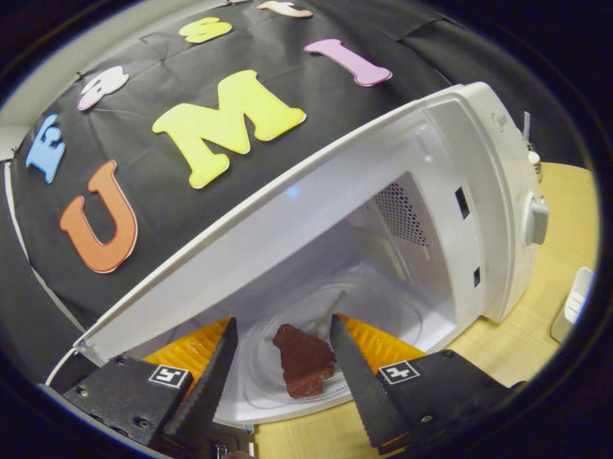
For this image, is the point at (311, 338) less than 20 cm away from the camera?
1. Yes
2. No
2
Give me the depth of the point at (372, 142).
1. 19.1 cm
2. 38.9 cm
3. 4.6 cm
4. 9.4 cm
4
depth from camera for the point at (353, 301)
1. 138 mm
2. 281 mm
2
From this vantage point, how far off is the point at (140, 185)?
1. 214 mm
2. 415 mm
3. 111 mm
2
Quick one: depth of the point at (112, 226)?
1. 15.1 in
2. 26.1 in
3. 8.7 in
1
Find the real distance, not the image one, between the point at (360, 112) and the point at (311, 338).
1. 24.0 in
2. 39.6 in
1
